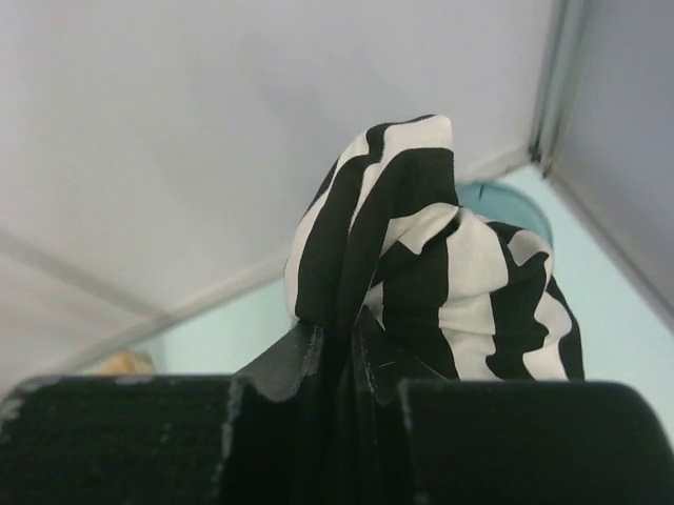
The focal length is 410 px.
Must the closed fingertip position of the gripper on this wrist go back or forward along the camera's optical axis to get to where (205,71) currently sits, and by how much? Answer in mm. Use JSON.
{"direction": "forward", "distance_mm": 206}

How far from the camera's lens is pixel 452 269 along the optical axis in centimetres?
12.8

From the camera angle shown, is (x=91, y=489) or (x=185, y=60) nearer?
(x=91, y=489)

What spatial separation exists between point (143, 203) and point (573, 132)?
538mm

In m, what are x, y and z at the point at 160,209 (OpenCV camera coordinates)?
(-0.203, -0.051, 0.460)

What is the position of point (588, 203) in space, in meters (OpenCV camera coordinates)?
(0.308, -0.065, 0.511)

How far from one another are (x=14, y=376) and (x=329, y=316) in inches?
29.81

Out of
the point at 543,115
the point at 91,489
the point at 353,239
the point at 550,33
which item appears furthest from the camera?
the point at 543,115

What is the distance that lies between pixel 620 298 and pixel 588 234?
84 millimetres

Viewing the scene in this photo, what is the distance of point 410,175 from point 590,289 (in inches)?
16.67

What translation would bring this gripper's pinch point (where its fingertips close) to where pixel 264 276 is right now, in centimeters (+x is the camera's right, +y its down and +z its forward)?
(-11.1, 1.3, 45.1)

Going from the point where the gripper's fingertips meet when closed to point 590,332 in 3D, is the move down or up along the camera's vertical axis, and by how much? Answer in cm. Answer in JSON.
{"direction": "down", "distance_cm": 6.6}

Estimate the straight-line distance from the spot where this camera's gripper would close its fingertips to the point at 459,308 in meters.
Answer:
0.04

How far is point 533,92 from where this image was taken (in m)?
0.51

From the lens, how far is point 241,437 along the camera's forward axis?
0.04m

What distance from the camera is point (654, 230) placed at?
1.487 ft

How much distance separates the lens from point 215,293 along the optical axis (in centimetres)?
60.5

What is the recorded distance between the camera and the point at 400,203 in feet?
0.42

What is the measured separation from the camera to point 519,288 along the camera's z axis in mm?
137

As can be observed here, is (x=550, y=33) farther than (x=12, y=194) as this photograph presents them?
Yes

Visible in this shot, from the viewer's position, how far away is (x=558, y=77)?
48.9cm

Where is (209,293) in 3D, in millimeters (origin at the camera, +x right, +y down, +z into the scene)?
(-196, 55, 606)

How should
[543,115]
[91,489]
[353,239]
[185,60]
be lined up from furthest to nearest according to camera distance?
[543,115], [185,60], [353,239], [91,489]

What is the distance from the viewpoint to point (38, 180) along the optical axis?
380mm

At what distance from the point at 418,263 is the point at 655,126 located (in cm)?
41.8

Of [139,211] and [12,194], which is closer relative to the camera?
[12,194]

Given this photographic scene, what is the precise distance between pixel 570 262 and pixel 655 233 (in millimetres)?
92
